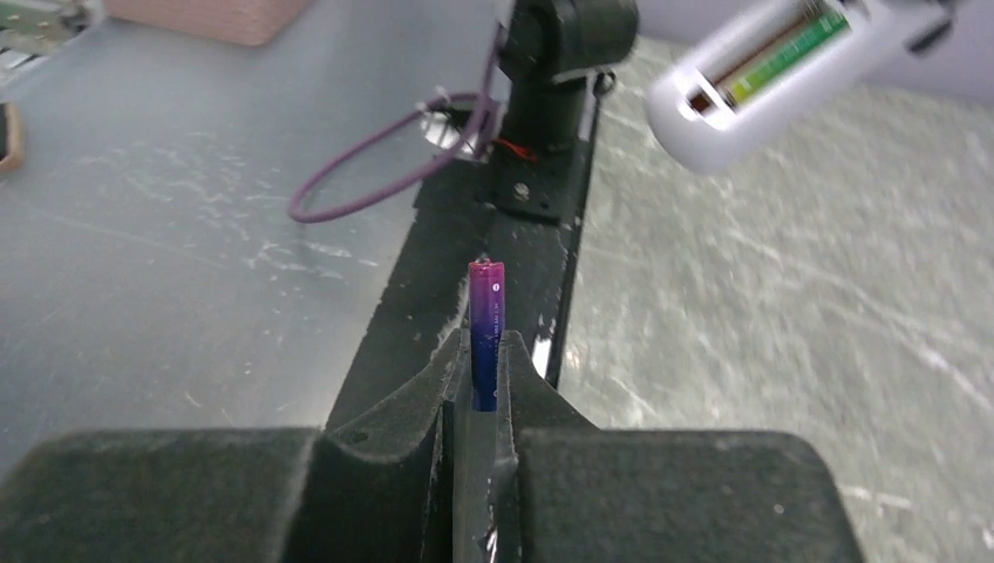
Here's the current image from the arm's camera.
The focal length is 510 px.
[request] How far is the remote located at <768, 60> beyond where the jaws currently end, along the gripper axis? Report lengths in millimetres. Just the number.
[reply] 96
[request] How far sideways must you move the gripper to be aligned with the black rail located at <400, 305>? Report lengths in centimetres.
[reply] 6.5 to the left
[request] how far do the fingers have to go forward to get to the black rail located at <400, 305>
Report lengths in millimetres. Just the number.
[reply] 121
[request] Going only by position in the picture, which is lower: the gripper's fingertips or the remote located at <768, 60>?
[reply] the gripper's fingertips
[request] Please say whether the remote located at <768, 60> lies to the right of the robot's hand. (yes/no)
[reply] yes
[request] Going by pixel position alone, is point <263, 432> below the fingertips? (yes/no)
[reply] yes
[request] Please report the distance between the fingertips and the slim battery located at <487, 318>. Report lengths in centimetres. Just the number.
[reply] 1.2
